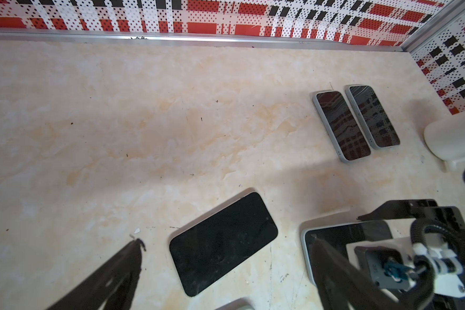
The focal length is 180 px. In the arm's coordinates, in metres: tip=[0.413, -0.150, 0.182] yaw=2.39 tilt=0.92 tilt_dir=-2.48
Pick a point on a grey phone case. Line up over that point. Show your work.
Grey phone case: at (359, 116)
Going straight down, the gripper lands at: (200, 244)
Error right in the image ≈ 0.334 m
Error up in the image ≈ 0.230 m
Image right, in the arm's axes = (cos(yaw), sin(yaw)) = (cos(2.39), sin(2.39)) = (-0.731, 0.683)
Image up, in the arm's axes = (-sin(yaw), cos(yaw)) = (-0.683, -0.731)
Move = error right × image right + error up × image up = 0.334 × (-0.731, 0.683) + 0.230 × (-0.683, -0.731) = (-0.401, 0.060) m
New position = tip + move = (0.413, -0.150) + (-0.401, 0.060) = (0.012, -0.090) m
Length of the move = √((-0.401)² + 0.060²) = 0.405 m
Lined up to begin with (within 0.02 m)? 0.405 ≥ 0.02, so no
